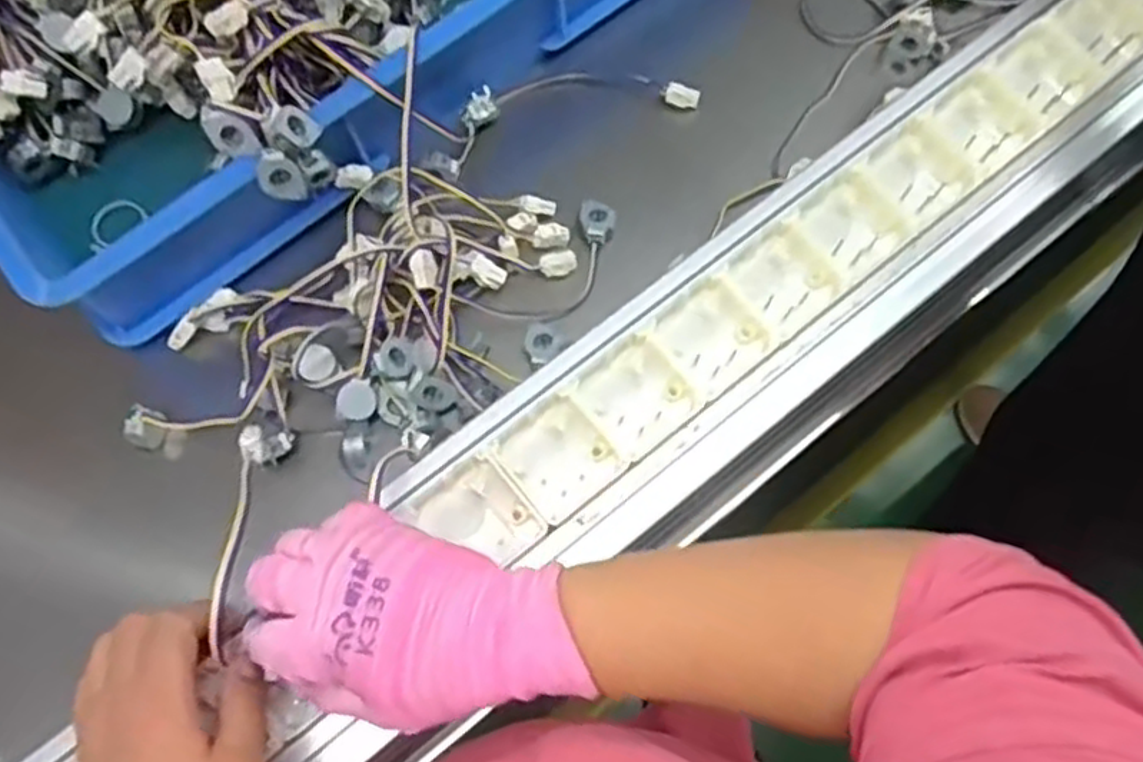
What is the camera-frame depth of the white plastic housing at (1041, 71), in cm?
50.1
